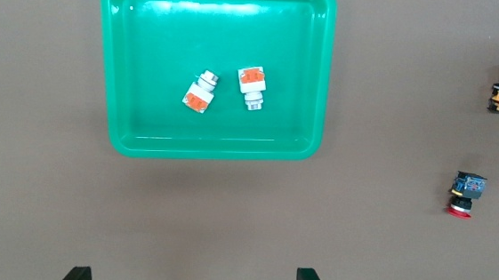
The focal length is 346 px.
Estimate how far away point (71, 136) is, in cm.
55.7
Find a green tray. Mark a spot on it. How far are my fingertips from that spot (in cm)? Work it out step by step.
Where the fingertips would meet: at (195, 275), depth ≈ 16.4 cm
Green tray: at (134, 61), depth ≈ 52.7 cm
Ahead = object depth - fingertip depth = 52.7 - 16.4 = 36.3 cm
Right of the fingertips ≈ -11.6 cm
Down from the fingertips ≈ -19.0 cm
Total distance = √(ahead² + right² + down²) = √(36.3² + (-11.6)² + (-19.0)²) = 42.6 cm
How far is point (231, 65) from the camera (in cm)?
53.4
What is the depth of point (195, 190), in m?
0.591
